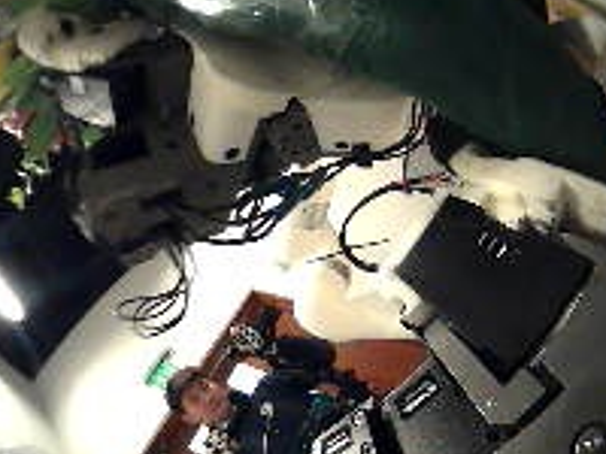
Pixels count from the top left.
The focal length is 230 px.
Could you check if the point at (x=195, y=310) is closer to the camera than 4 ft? no
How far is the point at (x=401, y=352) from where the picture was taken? 4.7 ft
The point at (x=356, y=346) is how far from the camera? 5.0 ft
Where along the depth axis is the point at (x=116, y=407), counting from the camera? 3.2 ft
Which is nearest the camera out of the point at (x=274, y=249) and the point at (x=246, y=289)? the point at (x=246, y=289)
